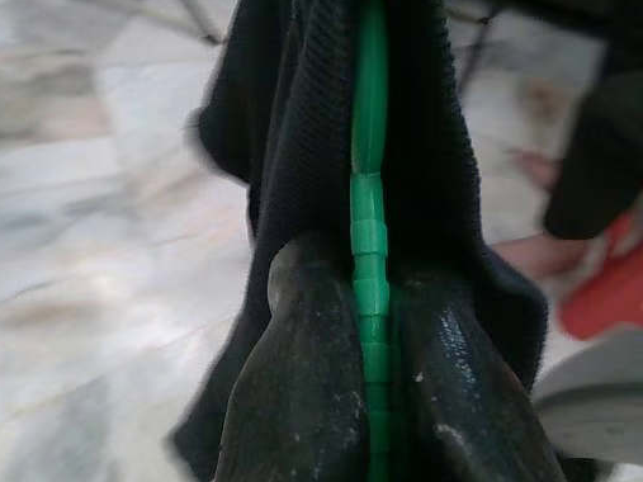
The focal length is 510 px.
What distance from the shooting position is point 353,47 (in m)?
0.075

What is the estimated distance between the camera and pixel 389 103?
81mm

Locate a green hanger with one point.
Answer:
[369, 202]

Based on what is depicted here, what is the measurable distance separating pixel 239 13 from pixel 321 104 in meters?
0.126

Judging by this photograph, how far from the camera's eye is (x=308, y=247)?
0.085m

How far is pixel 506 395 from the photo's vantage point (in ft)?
0.196

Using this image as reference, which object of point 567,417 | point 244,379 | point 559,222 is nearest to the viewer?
point 244,379

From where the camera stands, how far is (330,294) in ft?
0.233

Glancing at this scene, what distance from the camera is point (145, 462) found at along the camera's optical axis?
0.727 m

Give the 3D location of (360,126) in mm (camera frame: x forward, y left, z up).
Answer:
(81, -6, 18)

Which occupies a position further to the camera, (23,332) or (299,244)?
(23,332)

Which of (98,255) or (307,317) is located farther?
(98,255)

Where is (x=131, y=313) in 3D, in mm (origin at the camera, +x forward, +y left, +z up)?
(845, 316, -122)

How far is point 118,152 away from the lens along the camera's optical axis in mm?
1023

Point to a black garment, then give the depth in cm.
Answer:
(308, 151), 8.5 cm

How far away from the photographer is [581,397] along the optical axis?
0.348 metres

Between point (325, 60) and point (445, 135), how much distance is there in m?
0.022

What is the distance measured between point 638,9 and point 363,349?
3.354 ft
